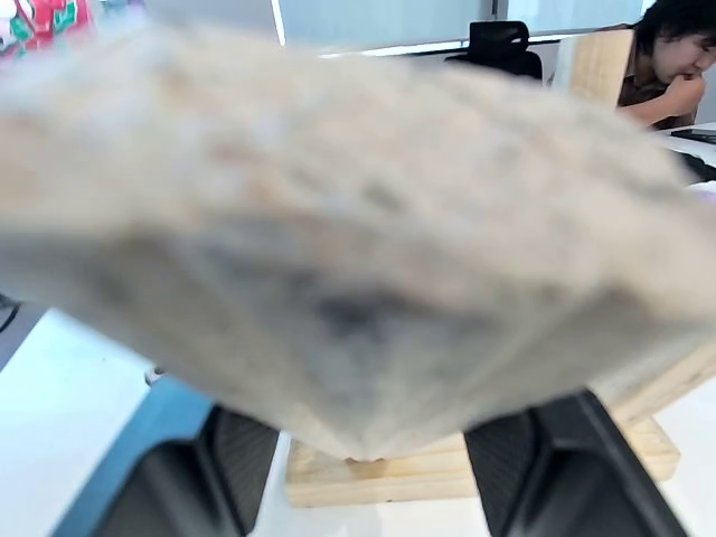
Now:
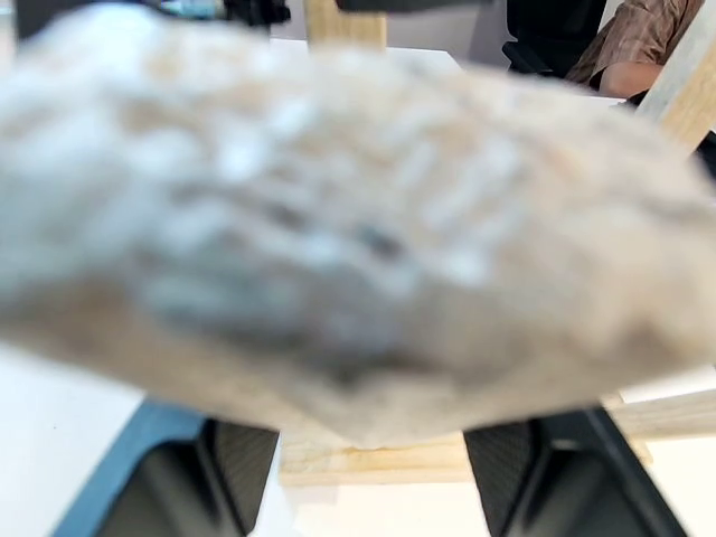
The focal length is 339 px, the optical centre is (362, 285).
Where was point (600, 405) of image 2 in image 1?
on the gripper
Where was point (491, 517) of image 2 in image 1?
on the gripper
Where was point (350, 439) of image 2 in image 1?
on the gripper
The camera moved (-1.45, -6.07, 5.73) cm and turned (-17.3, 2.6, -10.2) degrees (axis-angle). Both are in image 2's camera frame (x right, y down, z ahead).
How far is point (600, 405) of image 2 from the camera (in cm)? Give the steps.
Same point in image 1: it moves with the camera, so can't triangulate
Depth ~ 5.8 cm
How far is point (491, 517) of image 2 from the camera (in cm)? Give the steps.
Same point in image 1: it moves with the camera, so can't triangulate
Depth ~ 7.3 cm
